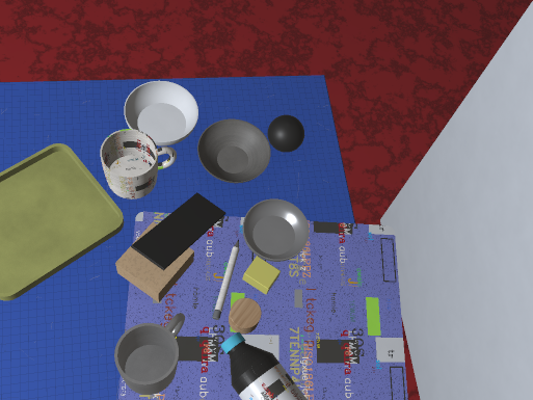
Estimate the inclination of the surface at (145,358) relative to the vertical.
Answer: Around 90°.
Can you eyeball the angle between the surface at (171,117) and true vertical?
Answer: Around 90°.
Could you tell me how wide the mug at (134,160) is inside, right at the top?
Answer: Around 7.0 centimeters.
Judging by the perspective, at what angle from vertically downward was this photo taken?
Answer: Around 27°.
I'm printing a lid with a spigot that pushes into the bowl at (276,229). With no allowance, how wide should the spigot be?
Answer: Around 9.2 centimeters.
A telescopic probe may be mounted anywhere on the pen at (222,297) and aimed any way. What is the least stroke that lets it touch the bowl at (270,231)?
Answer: Around 1.1 centimeters.
